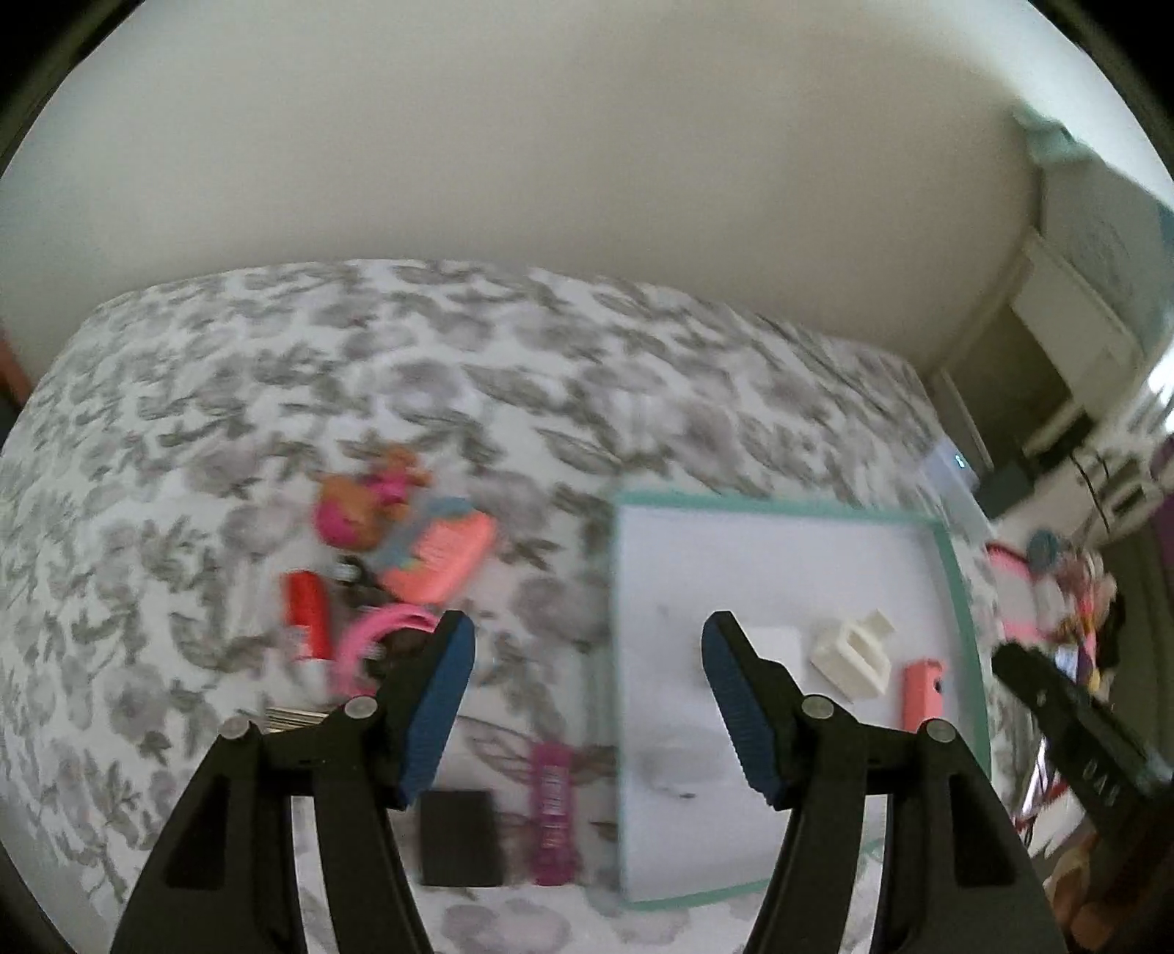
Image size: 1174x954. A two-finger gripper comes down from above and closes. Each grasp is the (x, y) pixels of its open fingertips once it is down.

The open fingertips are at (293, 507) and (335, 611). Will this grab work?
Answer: No

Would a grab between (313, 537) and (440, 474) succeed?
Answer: Yes

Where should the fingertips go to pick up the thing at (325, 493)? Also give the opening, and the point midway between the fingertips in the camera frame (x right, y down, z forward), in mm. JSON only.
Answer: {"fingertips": [[316, 547], [438, 470]], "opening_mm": 90, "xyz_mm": [-125, 2, 251]}

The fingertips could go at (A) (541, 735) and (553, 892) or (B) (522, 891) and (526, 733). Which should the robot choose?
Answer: A

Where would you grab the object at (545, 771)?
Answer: [[548, 892], [558, 735]]

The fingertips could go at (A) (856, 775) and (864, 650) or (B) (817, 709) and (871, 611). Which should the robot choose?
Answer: B

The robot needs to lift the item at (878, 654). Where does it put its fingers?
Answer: [[834, 610], [863, 716]]

